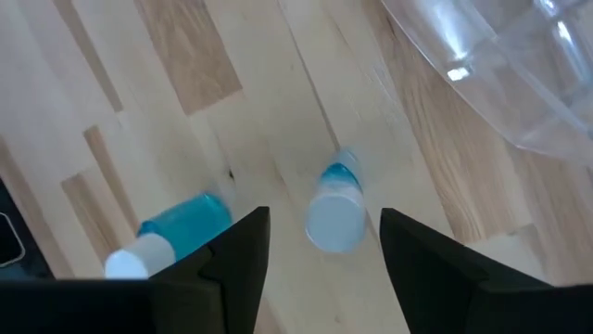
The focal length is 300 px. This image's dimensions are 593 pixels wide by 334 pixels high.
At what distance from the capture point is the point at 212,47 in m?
0.196

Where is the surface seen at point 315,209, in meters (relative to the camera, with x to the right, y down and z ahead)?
(0.007, 0.015, 0.110)

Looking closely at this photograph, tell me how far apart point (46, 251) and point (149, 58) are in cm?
19.7

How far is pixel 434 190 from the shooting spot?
18.4cm

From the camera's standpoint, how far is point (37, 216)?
0.840ft

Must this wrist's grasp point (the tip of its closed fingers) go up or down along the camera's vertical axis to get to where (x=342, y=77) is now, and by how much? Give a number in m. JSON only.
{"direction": "up", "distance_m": 0.074}

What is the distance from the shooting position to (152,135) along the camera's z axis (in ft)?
0.714

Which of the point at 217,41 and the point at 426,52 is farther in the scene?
the point at 217,41

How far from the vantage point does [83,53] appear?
0.711 ft

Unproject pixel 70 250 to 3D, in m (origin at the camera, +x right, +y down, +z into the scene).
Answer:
(-0.193, 0.070, 0.255)

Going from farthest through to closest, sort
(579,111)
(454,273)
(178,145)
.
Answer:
(178,145) → (579,111) → (454,273)

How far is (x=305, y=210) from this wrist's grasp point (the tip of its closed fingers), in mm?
95

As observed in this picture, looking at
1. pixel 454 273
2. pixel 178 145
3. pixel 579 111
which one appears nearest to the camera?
pixel 454 273

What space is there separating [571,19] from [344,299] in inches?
8.15

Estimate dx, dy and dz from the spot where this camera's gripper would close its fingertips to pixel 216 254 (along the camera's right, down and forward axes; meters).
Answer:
(-0.029, 0.001, -0.040)

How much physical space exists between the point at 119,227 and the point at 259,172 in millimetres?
130

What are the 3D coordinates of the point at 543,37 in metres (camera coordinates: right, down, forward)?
(0.130, -0.069, 0.158)

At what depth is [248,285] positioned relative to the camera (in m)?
0.078

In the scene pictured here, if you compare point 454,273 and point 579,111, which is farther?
point 579,111

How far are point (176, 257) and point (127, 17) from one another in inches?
6.57

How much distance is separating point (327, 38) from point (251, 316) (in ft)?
0.515

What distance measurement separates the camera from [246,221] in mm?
91

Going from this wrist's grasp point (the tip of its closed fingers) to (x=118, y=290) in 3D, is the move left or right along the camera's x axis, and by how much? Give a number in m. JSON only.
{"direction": "left", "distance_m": 0.032}

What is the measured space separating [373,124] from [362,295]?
4.58 inches

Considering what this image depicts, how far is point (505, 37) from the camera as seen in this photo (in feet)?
0.529

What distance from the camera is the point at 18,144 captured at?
0.806 ft

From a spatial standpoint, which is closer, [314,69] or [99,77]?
[314,69]
